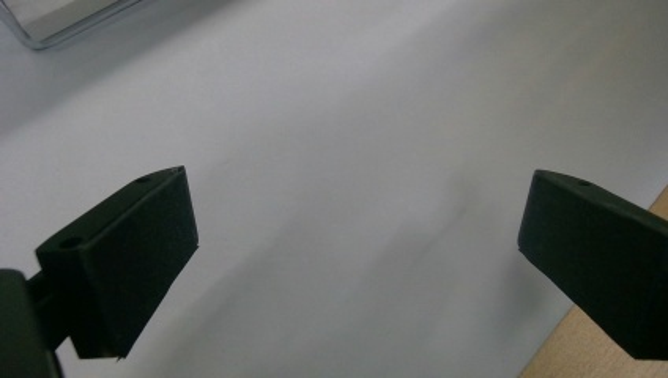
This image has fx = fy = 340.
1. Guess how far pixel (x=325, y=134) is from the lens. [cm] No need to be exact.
Around 15 centimeters.
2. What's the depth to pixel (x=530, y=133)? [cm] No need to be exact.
I'd estimate 14 centimeters.
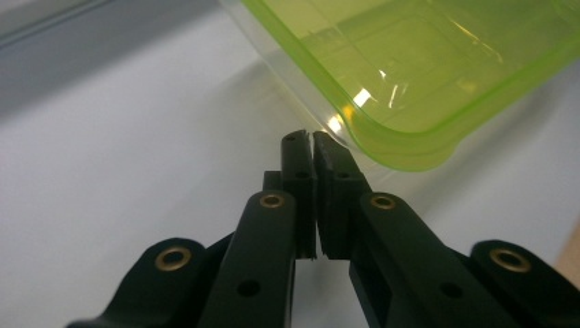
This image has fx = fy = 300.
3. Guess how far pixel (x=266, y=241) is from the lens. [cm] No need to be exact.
Around 6 centimeters.
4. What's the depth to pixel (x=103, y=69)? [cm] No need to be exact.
I'd estimate 15 centimeters.
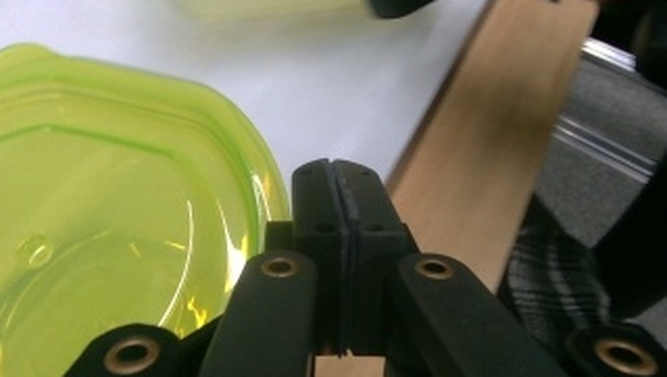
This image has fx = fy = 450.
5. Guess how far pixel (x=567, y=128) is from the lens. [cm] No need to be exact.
Around 106 centimeters.
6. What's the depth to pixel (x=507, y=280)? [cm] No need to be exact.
I'd estimate 27 centimeters.
